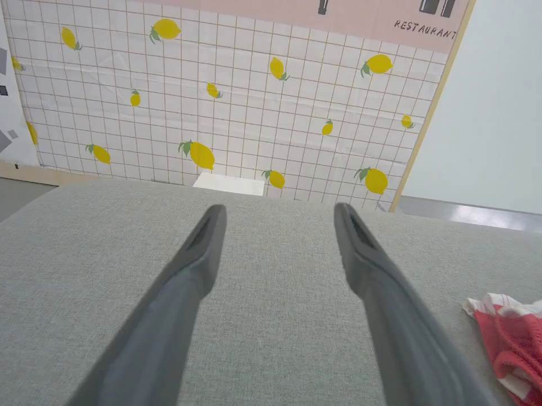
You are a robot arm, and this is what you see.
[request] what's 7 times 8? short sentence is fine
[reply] 7 times 8 is 56.
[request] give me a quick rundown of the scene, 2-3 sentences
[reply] Two dark gripper fingers reach out over a mostly empty grey surface. Behind it stands a white grid-patterned panel printed with lemons, with a pink strip along the top that reads RESTAURANT. A crumpled red and white cloth sits at the right edge.
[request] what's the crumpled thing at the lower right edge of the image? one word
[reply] Cloth
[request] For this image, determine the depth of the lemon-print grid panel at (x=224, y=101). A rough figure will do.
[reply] Close to 803 mm.
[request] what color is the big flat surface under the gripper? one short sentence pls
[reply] The surface is grey.
